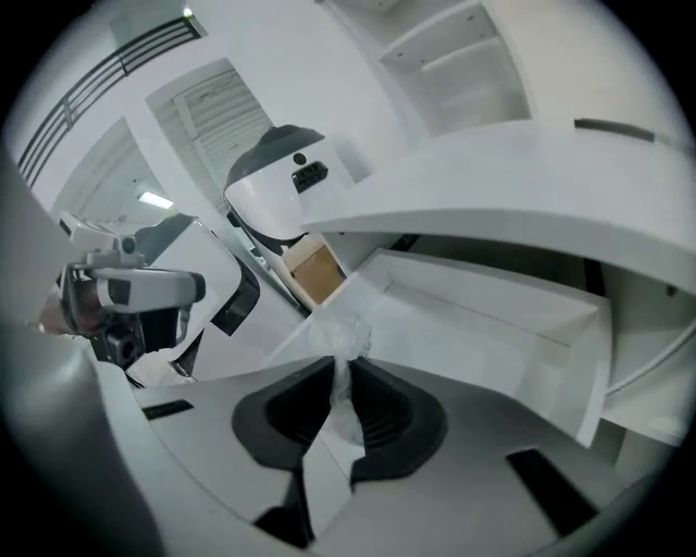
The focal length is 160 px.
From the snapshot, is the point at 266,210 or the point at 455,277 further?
the point at 266,210

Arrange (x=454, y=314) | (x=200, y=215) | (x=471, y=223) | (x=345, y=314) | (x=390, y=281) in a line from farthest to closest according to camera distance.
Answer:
1. (x=200, y=215)
2. (x=390, y=281)
3. (x=345, y=314)
4. (x=454, y=314)
5. (x=471, y=223)

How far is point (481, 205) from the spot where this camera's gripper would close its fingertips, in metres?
0.118

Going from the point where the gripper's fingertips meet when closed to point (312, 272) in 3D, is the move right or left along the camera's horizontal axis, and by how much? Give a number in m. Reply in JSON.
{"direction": "left", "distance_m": 0.075}

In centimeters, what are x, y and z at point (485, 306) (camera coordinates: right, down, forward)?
(18.2, 3.9, 17.6)

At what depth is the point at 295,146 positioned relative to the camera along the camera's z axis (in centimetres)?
52.6

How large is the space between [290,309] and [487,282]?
777mm

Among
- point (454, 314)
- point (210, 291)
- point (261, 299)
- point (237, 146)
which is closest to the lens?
point (454, 314)

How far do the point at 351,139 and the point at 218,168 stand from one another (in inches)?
159.83

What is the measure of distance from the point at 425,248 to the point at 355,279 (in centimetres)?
19.8

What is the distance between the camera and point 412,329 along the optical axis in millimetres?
237

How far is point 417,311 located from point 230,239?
1.317 meters

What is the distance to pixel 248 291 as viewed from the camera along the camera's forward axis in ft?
2.007

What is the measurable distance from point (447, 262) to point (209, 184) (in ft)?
14.503

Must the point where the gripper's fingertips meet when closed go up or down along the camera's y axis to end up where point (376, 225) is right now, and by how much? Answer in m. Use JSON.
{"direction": "up", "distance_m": 0.090}

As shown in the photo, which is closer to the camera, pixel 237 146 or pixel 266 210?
pixel 266 210

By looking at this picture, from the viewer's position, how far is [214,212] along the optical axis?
3.171 feet

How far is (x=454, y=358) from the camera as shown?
0.571ft

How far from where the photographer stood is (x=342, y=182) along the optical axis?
26.70 inches

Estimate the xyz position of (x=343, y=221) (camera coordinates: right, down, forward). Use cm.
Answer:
(-0.3, -5.1, 14.8)

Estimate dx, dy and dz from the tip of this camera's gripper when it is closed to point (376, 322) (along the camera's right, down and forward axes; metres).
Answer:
(0.061, 0.029, 0.178)

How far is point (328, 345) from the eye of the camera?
11.0 cm

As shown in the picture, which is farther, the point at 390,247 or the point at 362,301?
the point at 390,247

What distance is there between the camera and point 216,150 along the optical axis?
89.34 inches

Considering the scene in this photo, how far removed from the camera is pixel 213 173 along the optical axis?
2751 millimetres

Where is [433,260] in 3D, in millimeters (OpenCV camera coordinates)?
(118, -22, 208)

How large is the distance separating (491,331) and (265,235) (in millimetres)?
741
